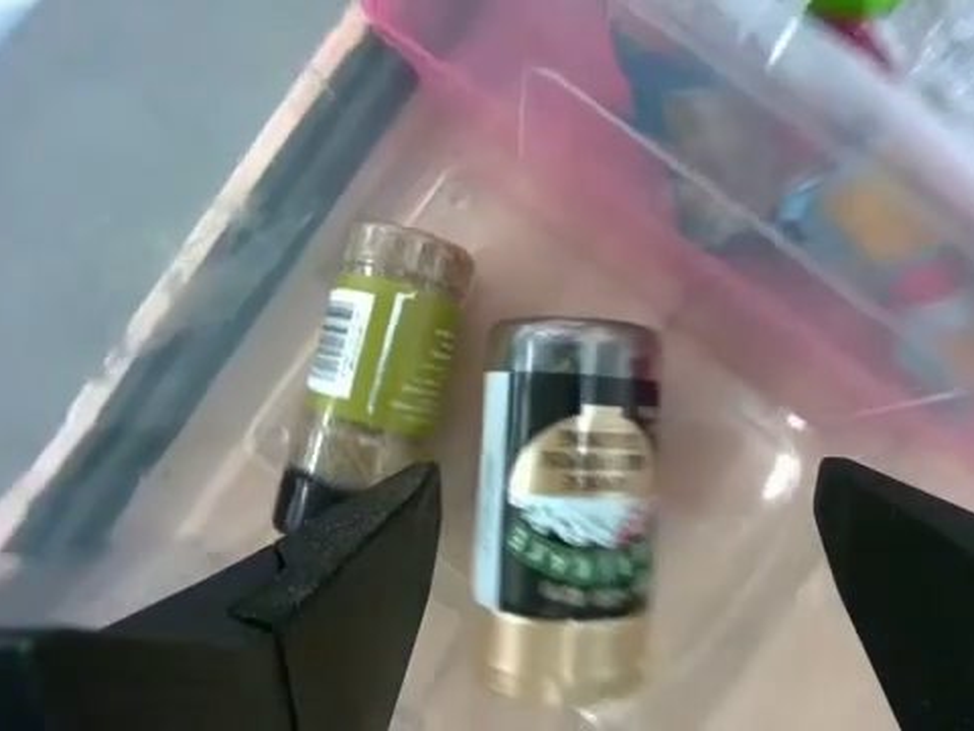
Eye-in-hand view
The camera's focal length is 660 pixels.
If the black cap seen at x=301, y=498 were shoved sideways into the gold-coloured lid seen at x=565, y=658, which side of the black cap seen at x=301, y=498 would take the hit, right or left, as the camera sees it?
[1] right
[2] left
[1] right
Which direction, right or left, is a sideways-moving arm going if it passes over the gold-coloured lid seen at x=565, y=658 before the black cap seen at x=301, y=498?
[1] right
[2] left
[2] left
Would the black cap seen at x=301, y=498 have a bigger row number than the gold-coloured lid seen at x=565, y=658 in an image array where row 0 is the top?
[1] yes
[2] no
[2] no
